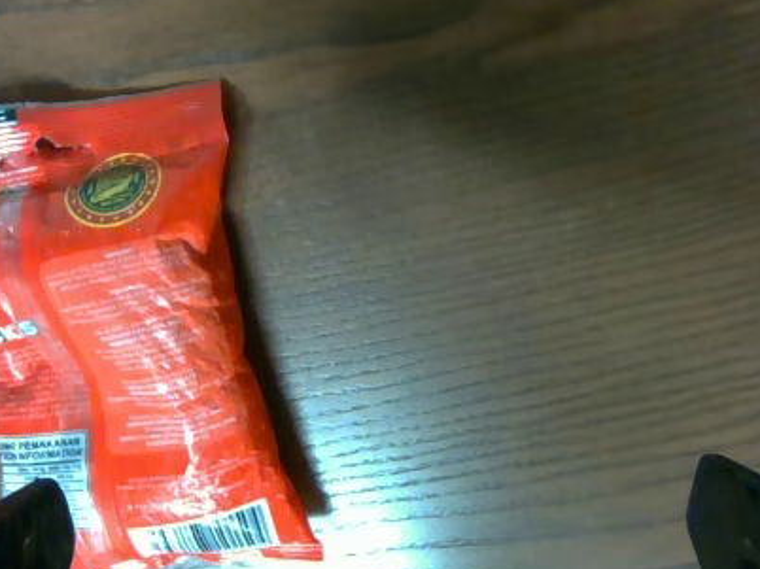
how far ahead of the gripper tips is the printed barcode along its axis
72 mm
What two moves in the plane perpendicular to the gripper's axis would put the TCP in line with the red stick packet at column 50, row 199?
left 95 mm and up 22 mm
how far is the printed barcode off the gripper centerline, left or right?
left 42 mm
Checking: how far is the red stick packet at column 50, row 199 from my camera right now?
182 mm
